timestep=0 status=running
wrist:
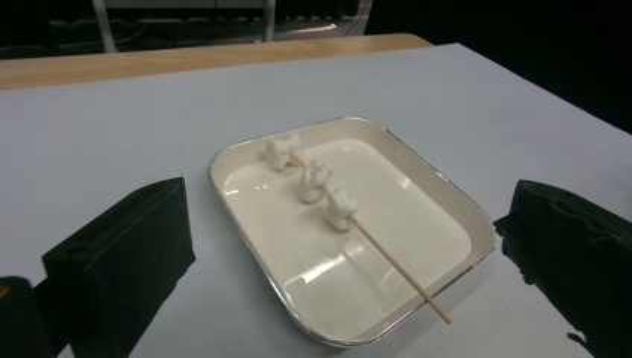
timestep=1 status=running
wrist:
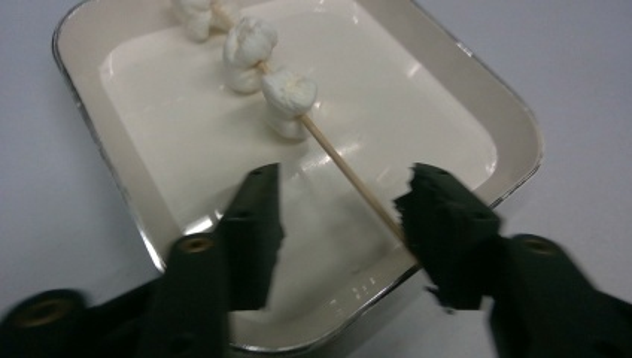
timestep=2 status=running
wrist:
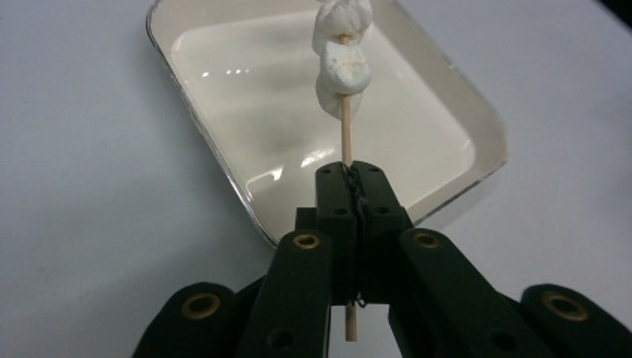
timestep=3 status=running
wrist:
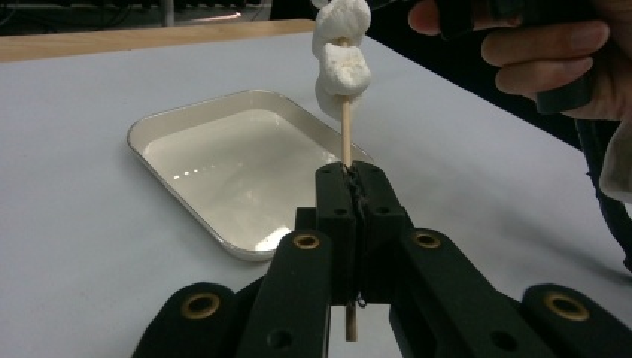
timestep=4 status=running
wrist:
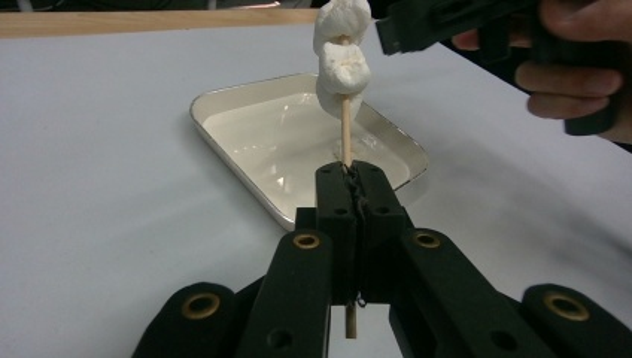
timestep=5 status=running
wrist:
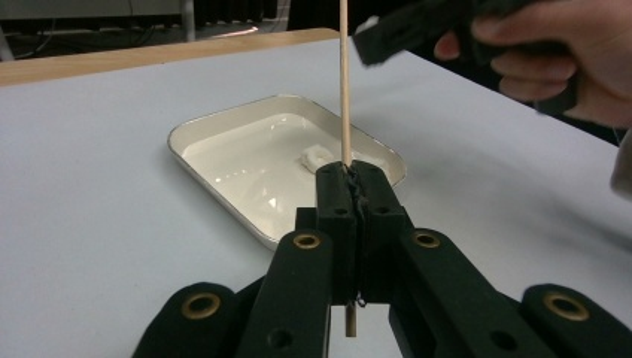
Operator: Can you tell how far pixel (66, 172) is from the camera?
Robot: 21.8 cm
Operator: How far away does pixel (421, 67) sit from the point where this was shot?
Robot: 52.6 cm
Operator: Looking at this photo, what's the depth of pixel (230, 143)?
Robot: 27.2 cm
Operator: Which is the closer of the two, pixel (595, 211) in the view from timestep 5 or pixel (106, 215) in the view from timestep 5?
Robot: Pixel (106, 215) in the view from timestep 5
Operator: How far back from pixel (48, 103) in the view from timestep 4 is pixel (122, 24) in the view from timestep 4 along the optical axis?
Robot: 14.1 cm
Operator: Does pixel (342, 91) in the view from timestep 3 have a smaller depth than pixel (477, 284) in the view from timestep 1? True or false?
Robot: False
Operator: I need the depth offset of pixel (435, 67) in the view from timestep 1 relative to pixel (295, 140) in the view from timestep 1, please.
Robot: 2.6 cm
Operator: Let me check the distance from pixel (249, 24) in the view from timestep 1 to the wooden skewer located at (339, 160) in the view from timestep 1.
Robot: 5.8 cm
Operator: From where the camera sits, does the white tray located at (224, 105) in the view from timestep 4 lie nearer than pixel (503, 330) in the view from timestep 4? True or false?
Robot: False
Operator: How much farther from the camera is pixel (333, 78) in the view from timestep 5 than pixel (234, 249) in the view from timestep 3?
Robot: 24.4 cm
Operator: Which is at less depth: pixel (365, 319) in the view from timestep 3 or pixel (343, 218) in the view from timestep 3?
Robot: Pixel (343, 218) in the view from timestep 3
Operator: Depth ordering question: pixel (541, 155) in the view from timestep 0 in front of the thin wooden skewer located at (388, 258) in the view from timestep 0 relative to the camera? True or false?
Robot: False
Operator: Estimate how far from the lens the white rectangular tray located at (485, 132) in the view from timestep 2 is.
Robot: 17.9 cm
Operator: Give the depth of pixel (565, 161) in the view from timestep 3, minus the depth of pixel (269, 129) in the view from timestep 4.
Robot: 15.7 cm
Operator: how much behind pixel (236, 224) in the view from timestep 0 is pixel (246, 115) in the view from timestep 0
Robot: 10.5 cm
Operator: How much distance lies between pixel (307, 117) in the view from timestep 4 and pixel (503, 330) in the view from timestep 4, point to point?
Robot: 25.6 cm
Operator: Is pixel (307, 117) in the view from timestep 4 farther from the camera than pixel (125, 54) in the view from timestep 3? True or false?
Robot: False
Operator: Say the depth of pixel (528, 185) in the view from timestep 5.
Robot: 32.1 cm
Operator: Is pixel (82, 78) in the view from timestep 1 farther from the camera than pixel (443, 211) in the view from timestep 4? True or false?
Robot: False
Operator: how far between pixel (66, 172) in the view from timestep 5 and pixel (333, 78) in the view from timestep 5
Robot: 31.0 cm
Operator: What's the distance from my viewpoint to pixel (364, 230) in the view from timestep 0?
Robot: 18.9 cm
